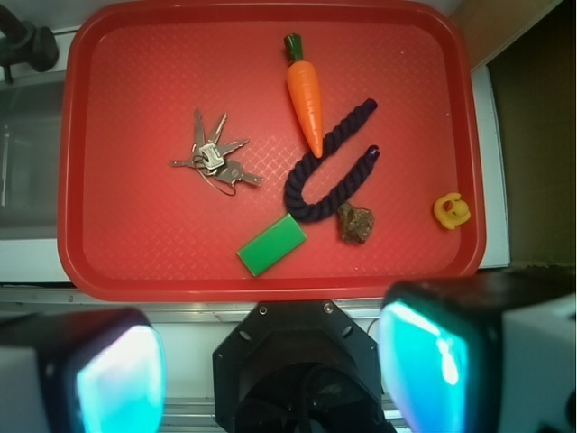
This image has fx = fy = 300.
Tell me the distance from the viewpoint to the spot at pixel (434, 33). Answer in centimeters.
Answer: 29.4
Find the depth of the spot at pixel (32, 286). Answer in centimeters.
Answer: 28.3
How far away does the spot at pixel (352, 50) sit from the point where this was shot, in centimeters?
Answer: 29.3
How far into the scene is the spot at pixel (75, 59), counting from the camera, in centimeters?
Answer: 27.2
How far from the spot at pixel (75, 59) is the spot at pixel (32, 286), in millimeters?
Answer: 229
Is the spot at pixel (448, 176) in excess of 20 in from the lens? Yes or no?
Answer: No.
